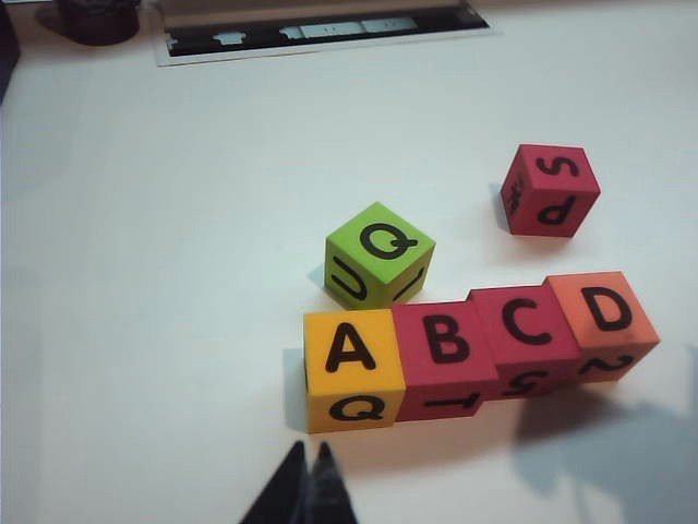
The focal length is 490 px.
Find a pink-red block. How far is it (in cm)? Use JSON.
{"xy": [551, 190], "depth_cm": 35.8}
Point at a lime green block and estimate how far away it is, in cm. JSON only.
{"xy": [376, 255], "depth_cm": 30.6}
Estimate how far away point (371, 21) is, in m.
0.589
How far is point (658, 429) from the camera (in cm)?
30.3
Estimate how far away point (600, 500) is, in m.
0.274
